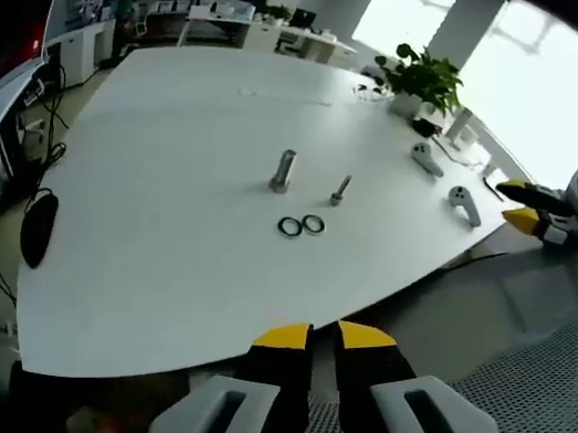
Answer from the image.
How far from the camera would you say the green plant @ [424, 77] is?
719mm

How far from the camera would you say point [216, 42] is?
3926mm

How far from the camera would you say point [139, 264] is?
230mm

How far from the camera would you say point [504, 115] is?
1412mm

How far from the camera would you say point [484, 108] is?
1598mm

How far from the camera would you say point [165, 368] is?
171mm

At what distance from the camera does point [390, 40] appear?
2576mm

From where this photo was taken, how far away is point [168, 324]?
202mm

